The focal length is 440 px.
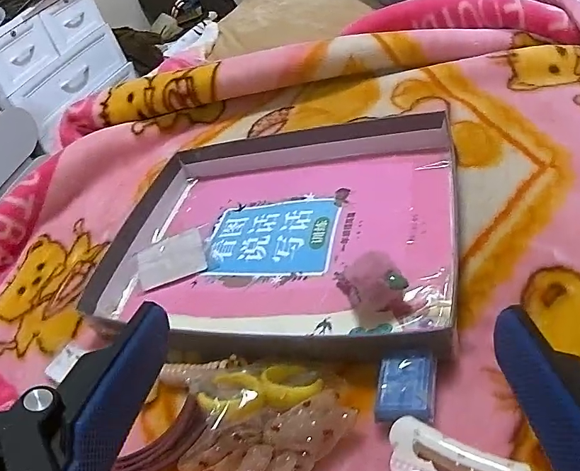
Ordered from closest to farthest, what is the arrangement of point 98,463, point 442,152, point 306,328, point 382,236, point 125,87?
point 98,463
point 306,328
point 382,236
point 442,152
point 125,87

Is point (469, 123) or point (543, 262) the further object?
point (469, 123)

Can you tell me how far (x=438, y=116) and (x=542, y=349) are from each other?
324 millimetres

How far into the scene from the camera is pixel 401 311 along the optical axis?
0.923ft

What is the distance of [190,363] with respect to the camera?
31.3 cm

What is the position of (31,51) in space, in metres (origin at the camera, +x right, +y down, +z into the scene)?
(-0.928, -0.611, 1.231)

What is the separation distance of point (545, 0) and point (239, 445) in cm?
58.2

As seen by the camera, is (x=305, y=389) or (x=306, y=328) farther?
(x=306, y=328)

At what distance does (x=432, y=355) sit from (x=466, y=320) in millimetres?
48

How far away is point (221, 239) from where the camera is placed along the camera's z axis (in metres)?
0.402

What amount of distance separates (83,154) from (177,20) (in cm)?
172.5

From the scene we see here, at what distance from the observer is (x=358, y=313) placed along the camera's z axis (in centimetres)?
29.4

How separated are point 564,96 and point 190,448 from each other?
17.49 inches

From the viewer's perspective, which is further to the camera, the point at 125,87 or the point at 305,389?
the point at 125,87

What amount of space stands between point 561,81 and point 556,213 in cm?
19.6

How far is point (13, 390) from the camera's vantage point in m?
0.368

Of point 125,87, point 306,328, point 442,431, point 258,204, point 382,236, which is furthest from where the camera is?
point 125,87

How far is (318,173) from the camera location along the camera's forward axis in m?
0.426

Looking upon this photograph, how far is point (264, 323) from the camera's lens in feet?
1.041

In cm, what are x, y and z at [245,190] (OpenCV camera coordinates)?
(-4.7, -4.7, 45.0)

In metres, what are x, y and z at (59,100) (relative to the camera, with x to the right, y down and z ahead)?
(-0.845, -0.463, 1.361)

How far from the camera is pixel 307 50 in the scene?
1.706 feet

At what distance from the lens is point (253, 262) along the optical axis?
36.5 centimetres
